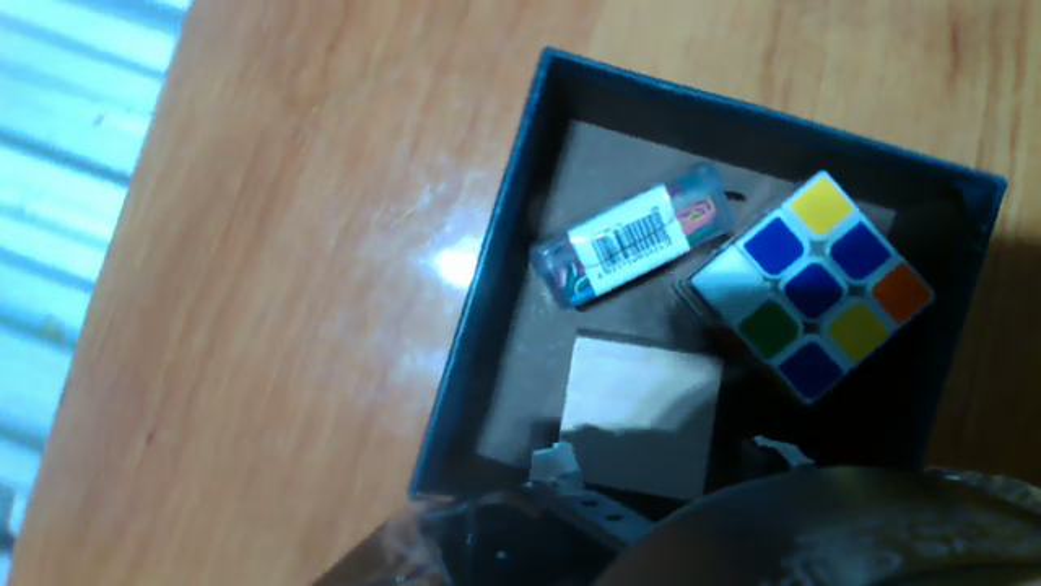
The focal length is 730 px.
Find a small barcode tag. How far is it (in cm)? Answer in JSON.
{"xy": [630, 238], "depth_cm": 25.5}
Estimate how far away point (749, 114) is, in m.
0.222
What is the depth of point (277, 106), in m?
0.297
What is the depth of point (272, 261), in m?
0.296
